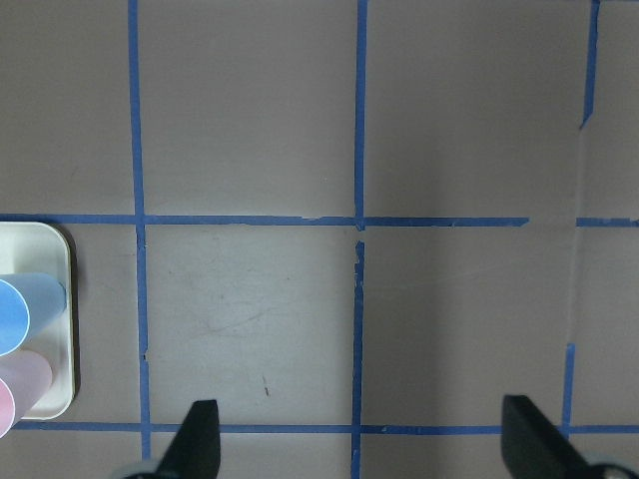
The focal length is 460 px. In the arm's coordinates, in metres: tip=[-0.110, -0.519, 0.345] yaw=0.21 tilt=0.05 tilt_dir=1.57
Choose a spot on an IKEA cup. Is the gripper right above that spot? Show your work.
IKEA cup: at (32, 296)
Going straight down, the gripper lands at: (332, 274)
Offset right in the image ≈ -0.292 m
Offset up in the image ≈ -0.008 m
Image right, in the arm's axes = (cos(yaw), sin(yaw)) = (cos(0.21), sin(0.21)) = (0.978, 0.208)
Image up, in the arm's axes = (-sin(yaw), cos(yaw)) = (-0.208, 0.978)
Move = offset right × image right + offset up × image up = -0.292 × (0.978, 0.208) + (-0.008) × (-0.208, 0.978) = (-0.284, -0.069) m
Goal = tip + move = (-0.110, -0.519) + (-0.284, -0.069) = (-0.394, -0.588) m
Distance to move = √((-0.284)² + (-0.069)²) = 0.292 m
Lined up (within 0.02 m)? 0.292 ≥ 0.02, so no
